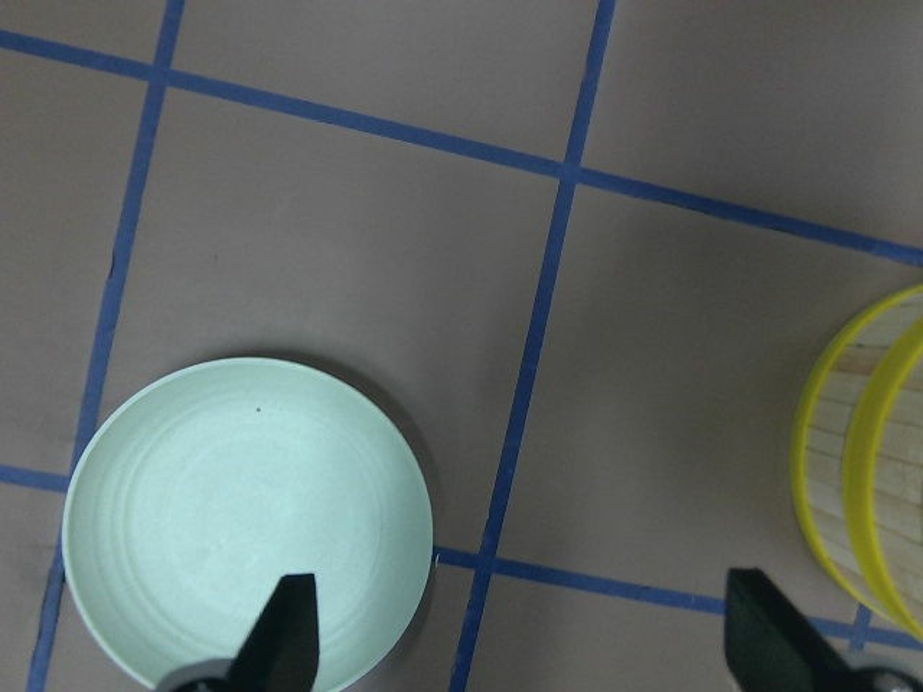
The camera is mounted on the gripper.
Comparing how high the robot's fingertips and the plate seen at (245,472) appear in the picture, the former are lower.
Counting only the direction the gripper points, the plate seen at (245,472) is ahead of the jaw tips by 0.228 metres.
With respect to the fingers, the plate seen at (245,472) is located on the left.
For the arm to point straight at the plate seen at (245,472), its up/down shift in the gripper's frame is 0.039 metres down.
